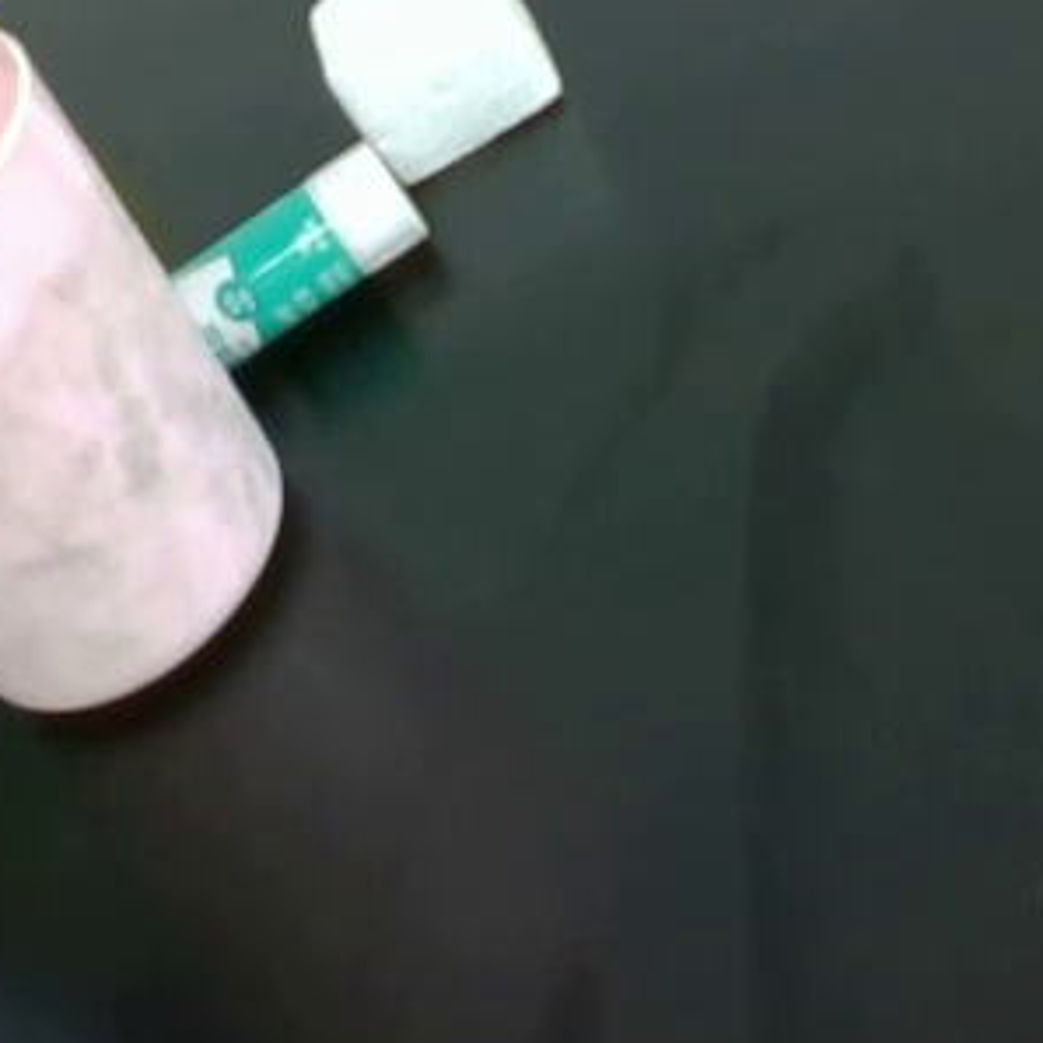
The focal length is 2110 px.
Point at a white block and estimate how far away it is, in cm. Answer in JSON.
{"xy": [432, 54], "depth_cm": 33.7}
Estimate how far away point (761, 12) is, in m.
0.329
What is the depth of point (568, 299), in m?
0.303
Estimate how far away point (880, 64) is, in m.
0.306
